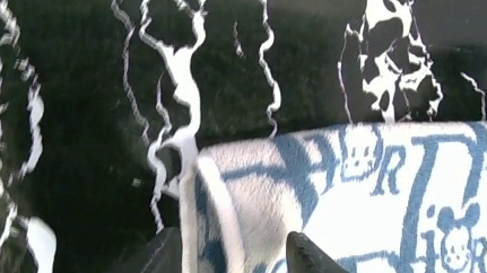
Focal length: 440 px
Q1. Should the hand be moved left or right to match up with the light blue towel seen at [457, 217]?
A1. right

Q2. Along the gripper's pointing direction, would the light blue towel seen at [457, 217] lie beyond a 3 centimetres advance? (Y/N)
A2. Y

